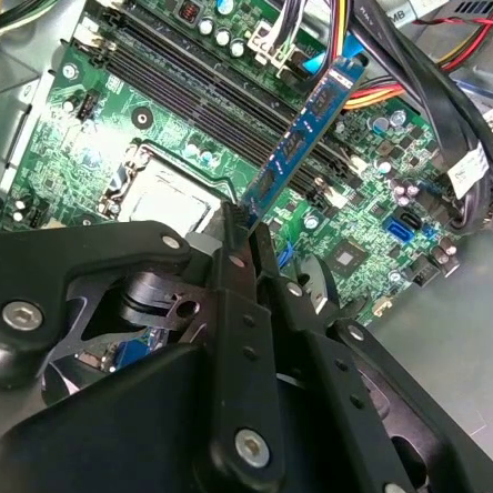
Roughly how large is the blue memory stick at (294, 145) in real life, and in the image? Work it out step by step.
True size ≈ 6.3 cm
Endpoints: (247, 216), (353, 61)
Size in the image = √((353 − 247)² + (216 − 61)²) = 188 px
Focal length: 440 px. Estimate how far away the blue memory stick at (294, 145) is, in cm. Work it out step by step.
Distance = focal length × true size ÷ size in the image = 440 × 6.3 ÷ 188 = 14.7 cm
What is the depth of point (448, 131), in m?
0.164
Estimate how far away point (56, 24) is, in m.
0.228
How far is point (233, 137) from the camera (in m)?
0.238
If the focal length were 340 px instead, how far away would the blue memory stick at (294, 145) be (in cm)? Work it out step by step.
Distance = focal length × true size ÷ size in the image = 340 × 6.3 ÷ 188 = 11.4 cm
